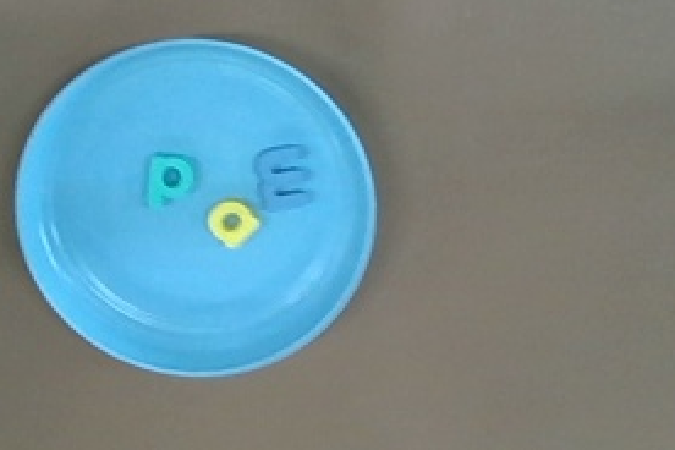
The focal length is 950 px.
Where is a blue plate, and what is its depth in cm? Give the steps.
Location: (191, 182)
Edge pixels: (15, 207), (375, 207)
Apparent size = 375 - 15 = 360 px
True size: about 19.9 cm
Distance = focal length * true size / apparent size = 950 * 19.9 / 360 = 52.5 cm
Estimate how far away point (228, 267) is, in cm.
55.2
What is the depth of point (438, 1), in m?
0.52
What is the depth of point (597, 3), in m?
0.52
